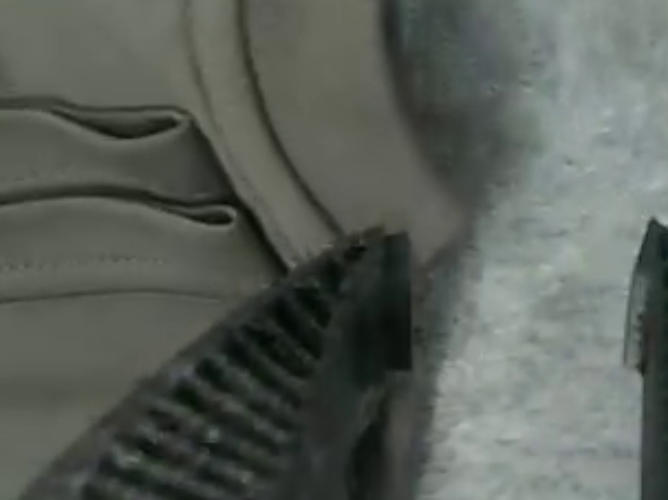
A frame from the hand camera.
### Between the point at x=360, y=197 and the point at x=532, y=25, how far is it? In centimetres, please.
3.9

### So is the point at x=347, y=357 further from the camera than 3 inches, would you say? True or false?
true

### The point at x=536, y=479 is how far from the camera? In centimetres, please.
18.5

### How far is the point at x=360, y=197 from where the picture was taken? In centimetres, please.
16.2

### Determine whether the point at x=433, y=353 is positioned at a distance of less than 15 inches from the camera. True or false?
true

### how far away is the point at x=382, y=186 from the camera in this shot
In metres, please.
0.162

